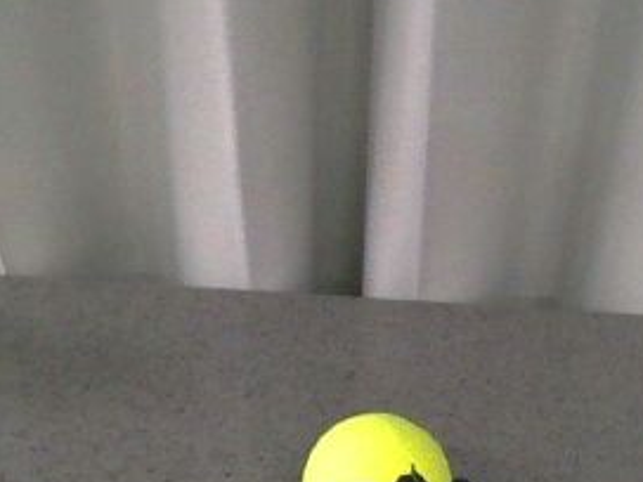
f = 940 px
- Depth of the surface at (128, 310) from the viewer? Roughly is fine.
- 24 inches.
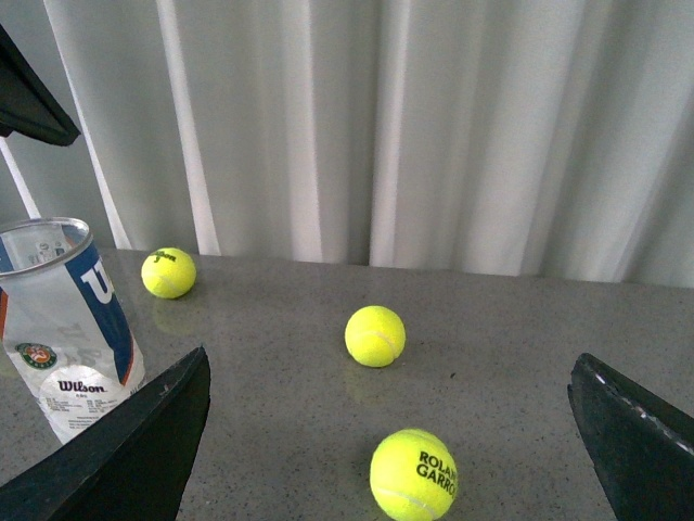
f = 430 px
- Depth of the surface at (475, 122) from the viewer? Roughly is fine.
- 23 inches.
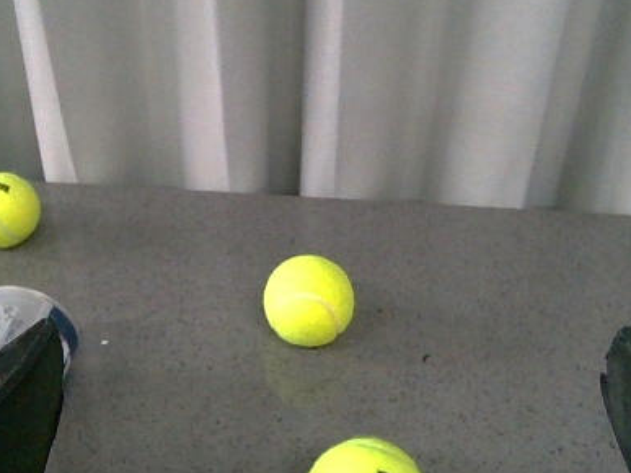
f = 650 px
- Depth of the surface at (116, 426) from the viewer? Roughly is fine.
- 17 inches.
